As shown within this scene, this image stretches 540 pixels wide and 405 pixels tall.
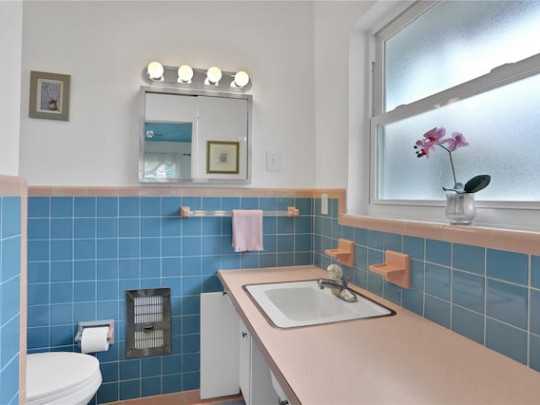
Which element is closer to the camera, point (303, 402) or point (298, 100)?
point (303, 402)

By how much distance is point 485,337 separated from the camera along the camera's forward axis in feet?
3.11

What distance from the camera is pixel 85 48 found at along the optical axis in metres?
1.75

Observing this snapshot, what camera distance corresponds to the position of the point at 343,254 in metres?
1.63

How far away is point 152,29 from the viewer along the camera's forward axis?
6.07ft

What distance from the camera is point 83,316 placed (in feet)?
5.72

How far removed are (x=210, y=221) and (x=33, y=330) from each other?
1059mm

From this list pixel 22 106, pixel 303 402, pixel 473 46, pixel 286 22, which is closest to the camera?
pixel 303 402

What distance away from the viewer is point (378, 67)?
1.66 m

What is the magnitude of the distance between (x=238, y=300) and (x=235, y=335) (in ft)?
2.24

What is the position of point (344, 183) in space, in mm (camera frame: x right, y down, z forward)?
(391, -98, 1744)

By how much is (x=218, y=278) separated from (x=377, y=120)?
1.23 m

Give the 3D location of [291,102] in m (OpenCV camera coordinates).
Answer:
(0.13, -0.63, 2.07)

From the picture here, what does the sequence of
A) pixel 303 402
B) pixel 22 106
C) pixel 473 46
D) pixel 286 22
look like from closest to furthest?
pixel 303 402 < pixel 473 46 < pixel 22 106 < pixel 286 22

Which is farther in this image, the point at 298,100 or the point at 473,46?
the point at 298,100

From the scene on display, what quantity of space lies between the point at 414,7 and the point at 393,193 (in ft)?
2.63

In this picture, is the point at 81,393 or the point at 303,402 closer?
the point at 303,402

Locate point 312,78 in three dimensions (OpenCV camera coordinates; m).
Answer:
(0.27, -0.79, 2.10)

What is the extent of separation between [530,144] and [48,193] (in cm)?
204

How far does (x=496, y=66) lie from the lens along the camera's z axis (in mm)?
1074

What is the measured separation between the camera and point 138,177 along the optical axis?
1.80 metres

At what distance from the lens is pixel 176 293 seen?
6.16 feet

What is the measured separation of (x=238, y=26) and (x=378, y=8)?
2.84ft
